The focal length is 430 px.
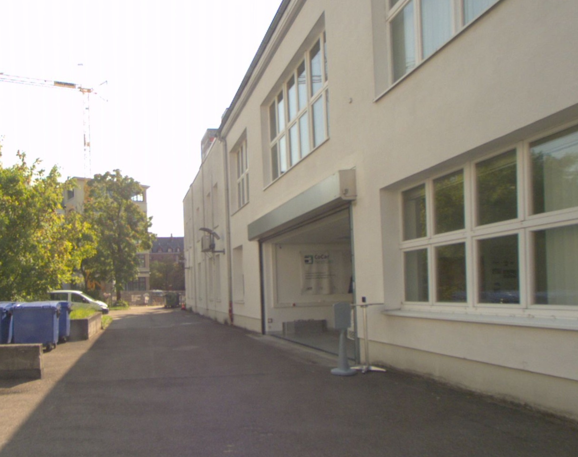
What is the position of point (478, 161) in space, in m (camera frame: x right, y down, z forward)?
(2.16, -0.76, 6.21)

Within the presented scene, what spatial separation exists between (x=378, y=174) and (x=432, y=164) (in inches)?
52.8

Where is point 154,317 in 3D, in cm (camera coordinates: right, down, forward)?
(-840, 543, 2528)

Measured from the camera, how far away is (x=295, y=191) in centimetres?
1173

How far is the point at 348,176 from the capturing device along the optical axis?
30.0ft

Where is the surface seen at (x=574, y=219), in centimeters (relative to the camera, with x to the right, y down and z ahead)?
(295, -3, 571)

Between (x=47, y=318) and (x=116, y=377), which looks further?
(x=47, y=318)

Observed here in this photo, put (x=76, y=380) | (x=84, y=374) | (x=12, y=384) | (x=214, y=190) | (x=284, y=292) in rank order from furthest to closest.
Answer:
(x=214, y=190), (x=284, y=292), (x=84, y=374), (x=76, y=380), (x=12, y=384)

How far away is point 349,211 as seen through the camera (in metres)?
9.04

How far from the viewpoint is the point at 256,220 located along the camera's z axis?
15070 millimetres

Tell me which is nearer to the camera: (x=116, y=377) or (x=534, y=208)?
(x=534, y=208)

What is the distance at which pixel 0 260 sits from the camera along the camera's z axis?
1457 cm

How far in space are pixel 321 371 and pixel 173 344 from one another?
5.77m

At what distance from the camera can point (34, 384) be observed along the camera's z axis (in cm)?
592

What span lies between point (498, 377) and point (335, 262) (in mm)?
10140

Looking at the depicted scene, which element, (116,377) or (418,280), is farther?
(418,280)

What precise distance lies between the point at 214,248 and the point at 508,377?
1484 cm

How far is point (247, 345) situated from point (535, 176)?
8481mm

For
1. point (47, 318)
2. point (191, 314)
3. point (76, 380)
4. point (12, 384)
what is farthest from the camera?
point (191, 314)

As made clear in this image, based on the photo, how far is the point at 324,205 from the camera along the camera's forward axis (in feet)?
30.5

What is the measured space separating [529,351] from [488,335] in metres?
0.50

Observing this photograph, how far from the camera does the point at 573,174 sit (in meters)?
5.81

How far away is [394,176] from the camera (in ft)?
25.3
